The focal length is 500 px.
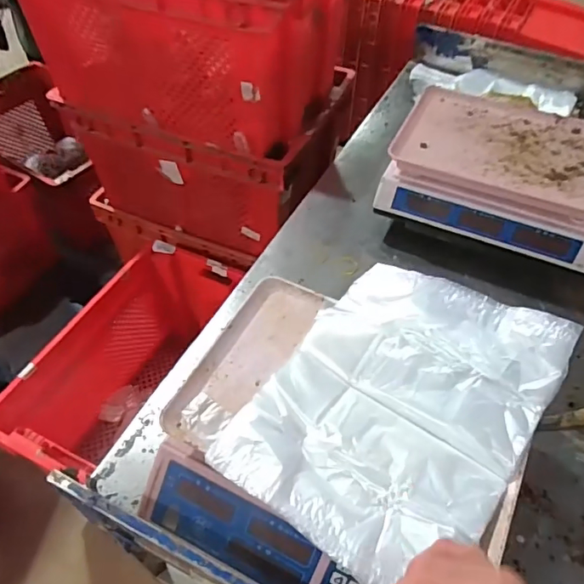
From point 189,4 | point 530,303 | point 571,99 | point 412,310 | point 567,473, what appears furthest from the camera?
point 571,99

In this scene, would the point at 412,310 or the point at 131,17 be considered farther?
the point at 131,17

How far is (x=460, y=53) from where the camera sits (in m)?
1.25

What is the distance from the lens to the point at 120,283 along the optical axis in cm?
128.4

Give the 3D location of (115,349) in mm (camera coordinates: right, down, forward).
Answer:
(-471, 163, 1302)

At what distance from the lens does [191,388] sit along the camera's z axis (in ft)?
1.64

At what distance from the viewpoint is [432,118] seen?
89.4 centimetres

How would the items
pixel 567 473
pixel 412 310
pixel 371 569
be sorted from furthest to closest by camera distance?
pixel 567 473 > pixel 412 310 > pixel 371 569

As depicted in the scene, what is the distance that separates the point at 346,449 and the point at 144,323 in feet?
3.35

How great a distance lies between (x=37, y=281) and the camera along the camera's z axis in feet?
5.38

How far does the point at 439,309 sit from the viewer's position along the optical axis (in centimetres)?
50.9

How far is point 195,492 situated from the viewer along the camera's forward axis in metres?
0.48

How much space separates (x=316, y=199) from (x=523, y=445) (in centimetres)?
58.2

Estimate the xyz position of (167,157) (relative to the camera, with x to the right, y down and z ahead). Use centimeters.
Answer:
(-29.3, -30.2, 121.9)

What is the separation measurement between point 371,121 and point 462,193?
0.41 meters

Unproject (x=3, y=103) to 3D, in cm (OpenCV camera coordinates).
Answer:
(-107.0, -67.7, 194.6)

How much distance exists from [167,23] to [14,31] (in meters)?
1.61

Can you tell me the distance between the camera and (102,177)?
4.602 ft

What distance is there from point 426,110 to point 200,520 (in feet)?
2.50

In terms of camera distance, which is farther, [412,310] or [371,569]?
[412,310]

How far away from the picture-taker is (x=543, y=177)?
779 mm

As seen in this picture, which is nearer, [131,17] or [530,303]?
[530,303]

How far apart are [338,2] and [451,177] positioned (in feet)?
1.86
